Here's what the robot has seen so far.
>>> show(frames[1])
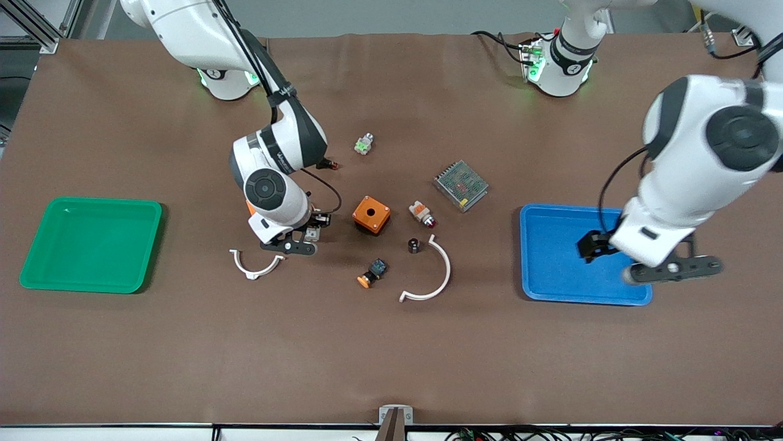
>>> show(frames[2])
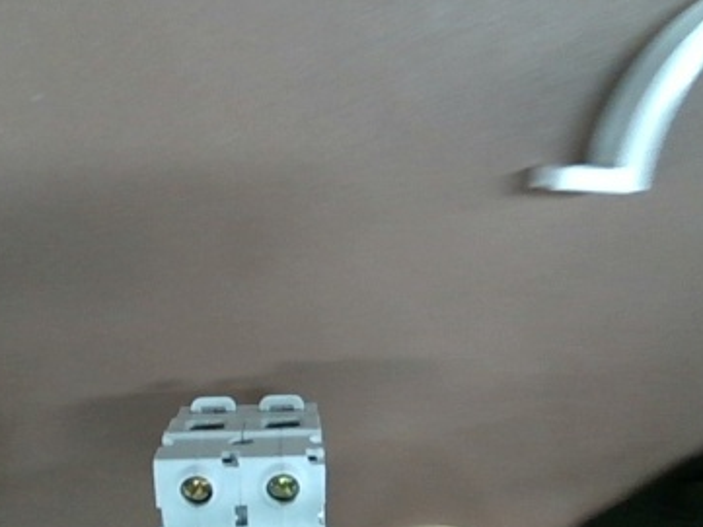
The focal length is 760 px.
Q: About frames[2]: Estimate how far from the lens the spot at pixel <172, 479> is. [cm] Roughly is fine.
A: 15cm
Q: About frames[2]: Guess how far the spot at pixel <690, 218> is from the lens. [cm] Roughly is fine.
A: 22cm
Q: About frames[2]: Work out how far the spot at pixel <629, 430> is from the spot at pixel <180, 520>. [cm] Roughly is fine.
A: 14cm
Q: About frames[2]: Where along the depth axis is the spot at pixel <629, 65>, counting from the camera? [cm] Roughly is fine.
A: 21cm
